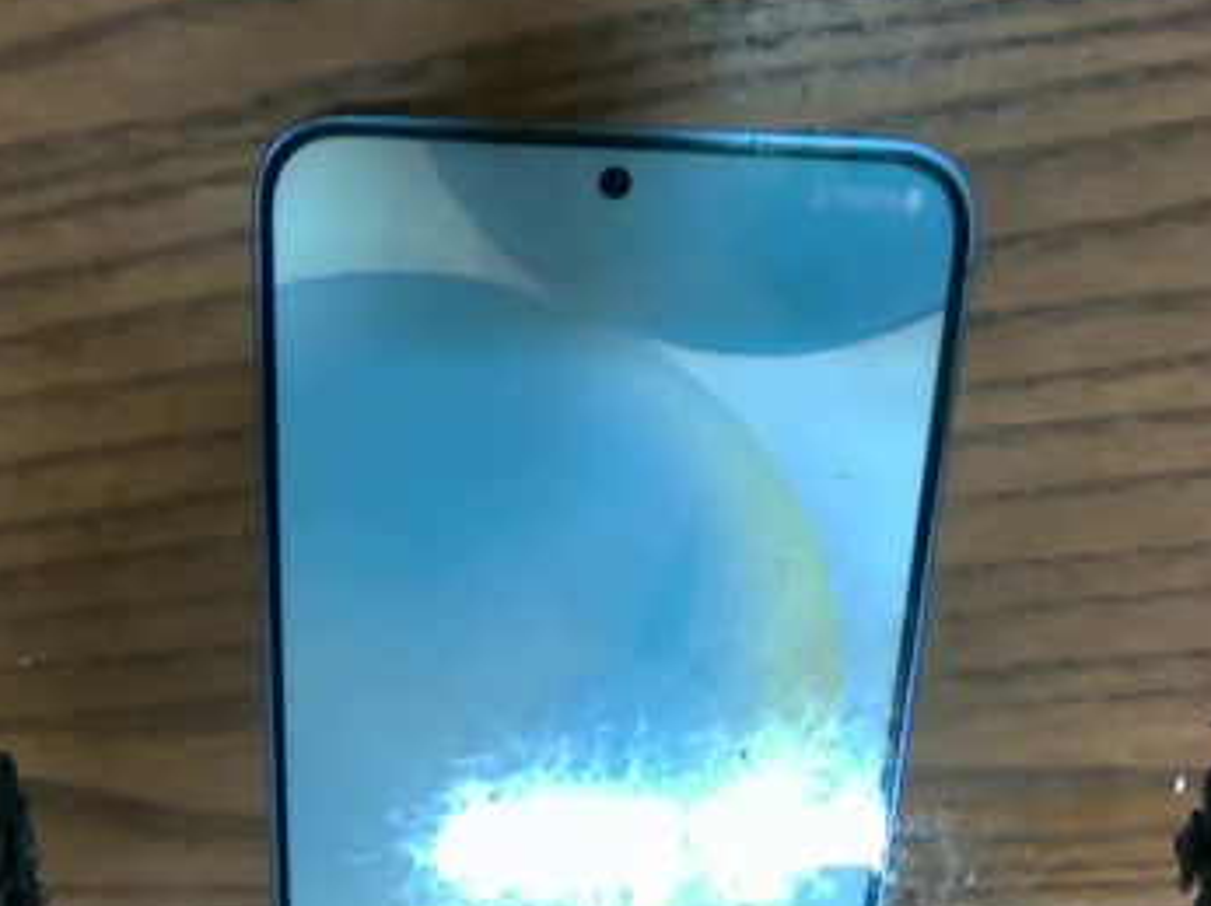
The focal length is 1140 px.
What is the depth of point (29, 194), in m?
0.127
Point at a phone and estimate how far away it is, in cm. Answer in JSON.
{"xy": [614, 323], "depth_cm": 12.2}
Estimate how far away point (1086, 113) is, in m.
0.124
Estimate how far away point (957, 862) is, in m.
0.149
